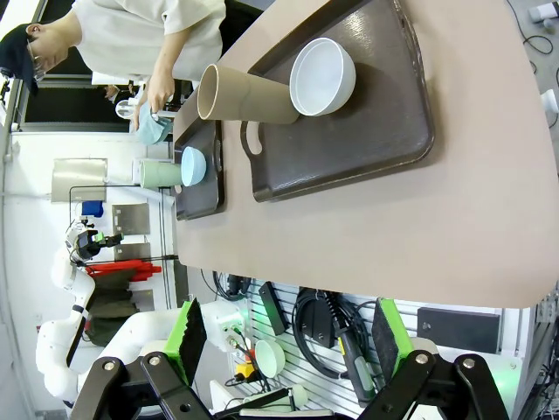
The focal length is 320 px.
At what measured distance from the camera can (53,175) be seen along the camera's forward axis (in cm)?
313.2

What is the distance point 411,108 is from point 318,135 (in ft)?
0.568

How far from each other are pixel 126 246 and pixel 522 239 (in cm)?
419.5

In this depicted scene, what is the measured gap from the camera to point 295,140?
539 millimetres

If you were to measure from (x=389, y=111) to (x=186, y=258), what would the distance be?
911 millimetres

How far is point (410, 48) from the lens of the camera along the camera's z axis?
338 mm

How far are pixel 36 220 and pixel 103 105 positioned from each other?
64.88 inches

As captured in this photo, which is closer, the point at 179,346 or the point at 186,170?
the point at 179,346

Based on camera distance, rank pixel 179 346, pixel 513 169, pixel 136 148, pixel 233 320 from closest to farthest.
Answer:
pixel 179 346 < pixel 513 169 < pixel 233 320 < pixel 136 148

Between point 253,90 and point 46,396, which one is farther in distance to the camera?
point 46,396

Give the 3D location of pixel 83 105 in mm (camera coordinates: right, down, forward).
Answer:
(-2460, -1379, 3260)

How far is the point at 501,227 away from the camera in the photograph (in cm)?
27.0

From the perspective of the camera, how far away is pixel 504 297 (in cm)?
26.5

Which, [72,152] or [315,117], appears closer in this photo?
[315,117]

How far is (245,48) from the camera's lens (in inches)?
26.88

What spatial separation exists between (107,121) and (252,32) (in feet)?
11.853

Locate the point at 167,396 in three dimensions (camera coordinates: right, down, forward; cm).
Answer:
(-3.4, 5.4, 8.1)

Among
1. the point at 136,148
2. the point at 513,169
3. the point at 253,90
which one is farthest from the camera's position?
the point at 136,148

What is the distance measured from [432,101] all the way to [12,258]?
4.250m

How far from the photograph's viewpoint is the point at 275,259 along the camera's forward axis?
61.4 centimetres

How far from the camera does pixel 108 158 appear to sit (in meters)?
3.548

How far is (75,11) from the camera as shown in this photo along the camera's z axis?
0.696m

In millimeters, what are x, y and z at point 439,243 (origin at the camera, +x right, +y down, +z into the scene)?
(182, 31, 333)
